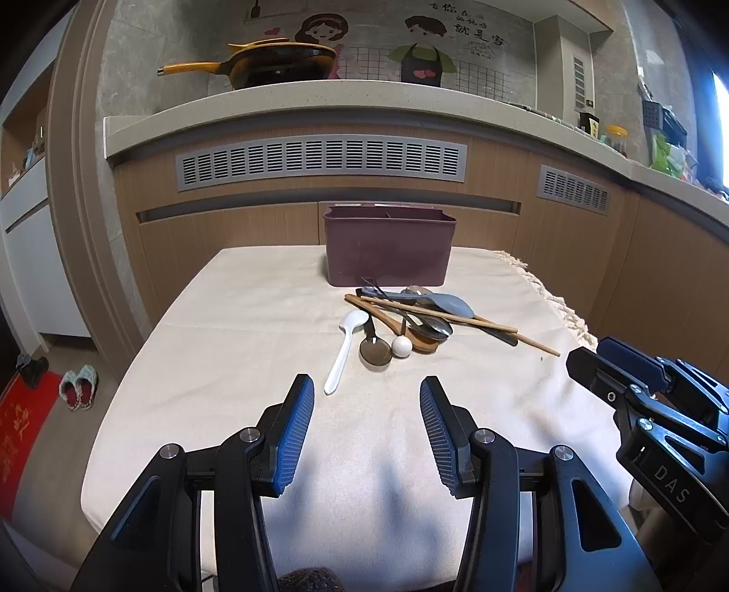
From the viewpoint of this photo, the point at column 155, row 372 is 9.4 inches away.
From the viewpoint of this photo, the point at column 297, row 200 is 20.1 inches away.
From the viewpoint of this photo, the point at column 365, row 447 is 7.8 inches away.
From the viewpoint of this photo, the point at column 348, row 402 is 9.3 inches away.
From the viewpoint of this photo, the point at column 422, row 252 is 15.3 inches away.
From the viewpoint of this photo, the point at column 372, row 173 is 19.1 inches away.
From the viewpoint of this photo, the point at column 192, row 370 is 9.9 inches away.
